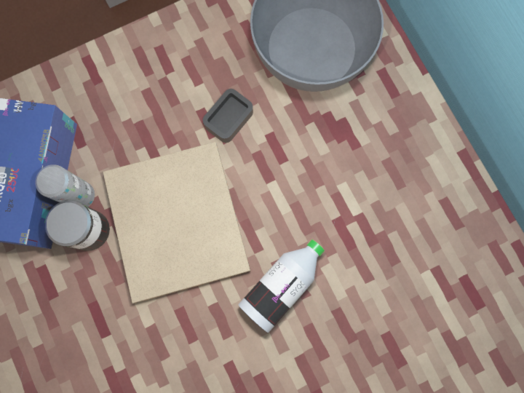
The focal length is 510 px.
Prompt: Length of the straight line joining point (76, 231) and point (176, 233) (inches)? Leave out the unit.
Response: 6.6

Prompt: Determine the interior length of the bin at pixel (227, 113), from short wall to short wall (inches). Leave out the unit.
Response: 2.8

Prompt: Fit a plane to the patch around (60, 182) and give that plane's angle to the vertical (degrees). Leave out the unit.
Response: 88

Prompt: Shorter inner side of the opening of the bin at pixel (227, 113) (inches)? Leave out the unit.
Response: 1.7

